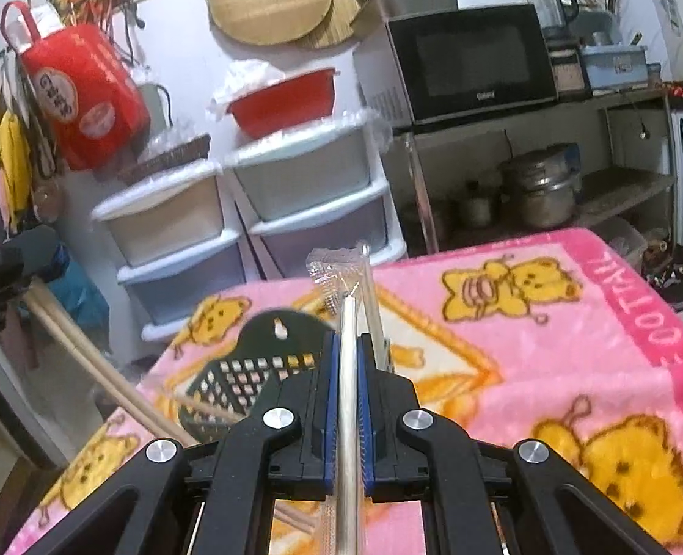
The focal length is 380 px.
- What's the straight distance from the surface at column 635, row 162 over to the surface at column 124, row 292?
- 81.7 inches
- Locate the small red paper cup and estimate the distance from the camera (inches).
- Not in view
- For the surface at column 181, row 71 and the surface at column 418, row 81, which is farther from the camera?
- The surface at column 181, row 71
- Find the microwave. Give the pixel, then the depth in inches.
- column 472, row 60, 28.2 inches
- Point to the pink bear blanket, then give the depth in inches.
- column 594, row 340, 13.9 inches
